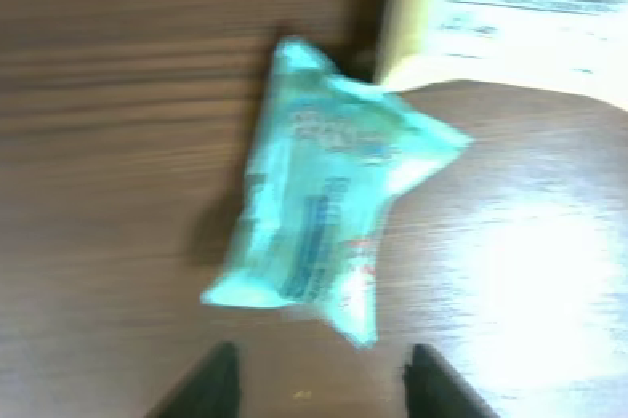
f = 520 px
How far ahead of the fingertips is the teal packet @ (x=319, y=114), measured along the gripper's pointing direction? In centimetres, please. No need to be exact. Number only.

14

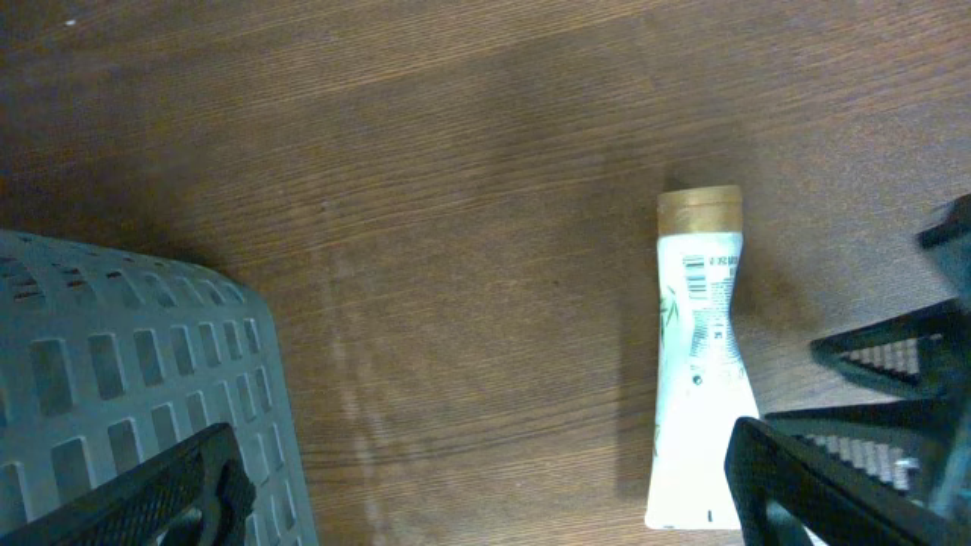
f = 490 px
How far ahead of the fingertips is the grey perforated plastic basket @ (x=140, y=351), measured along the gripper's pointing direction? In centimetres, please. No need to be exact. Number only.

11

